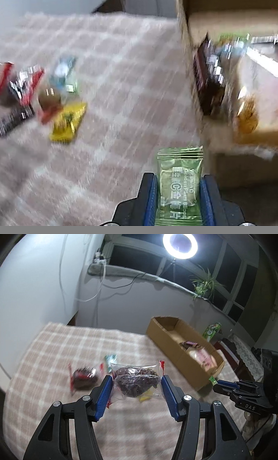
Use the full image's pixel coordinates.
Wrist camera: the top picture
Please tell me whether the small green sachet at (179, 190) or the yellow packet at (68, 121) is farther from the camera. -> yellow packet
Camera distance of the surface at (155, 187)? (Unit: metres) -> 0.112
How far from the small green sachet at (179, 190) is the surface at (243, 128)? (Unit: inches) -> 2.6
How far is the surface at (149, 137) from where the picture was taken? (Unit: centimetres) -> 21.7
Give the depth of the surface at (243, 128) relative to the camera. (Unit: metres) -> 0.154
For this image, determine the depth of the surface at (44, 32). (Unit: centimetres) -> 39.0
